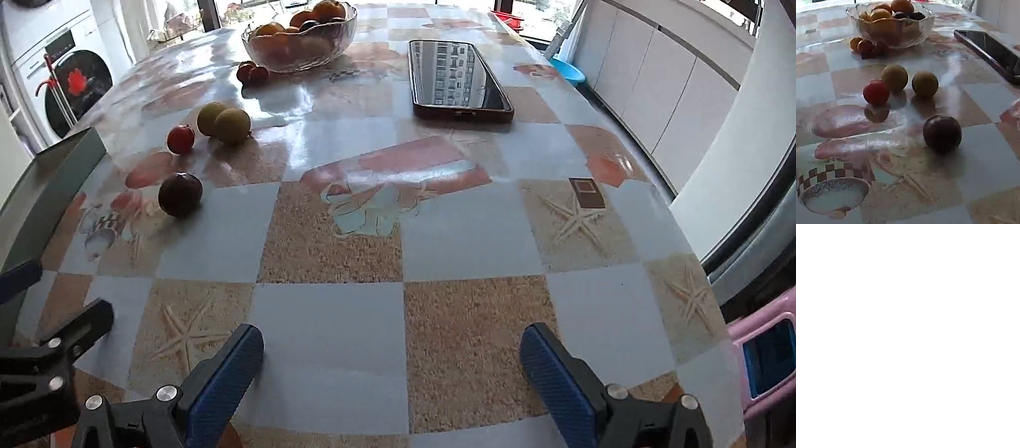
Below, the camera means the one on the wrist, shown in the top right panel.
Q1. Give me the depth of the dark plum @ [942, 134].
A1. 151 mm

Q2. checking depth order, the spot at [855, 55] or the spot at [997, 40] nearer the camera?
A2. the spot at [855, 55]

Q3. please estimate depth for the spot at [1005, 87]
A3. 256 mm

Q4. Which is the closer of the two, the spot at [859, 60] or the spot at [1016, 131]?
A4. the spot at [1016, 131]

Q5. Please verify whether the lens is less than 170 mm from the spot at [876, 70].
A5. no

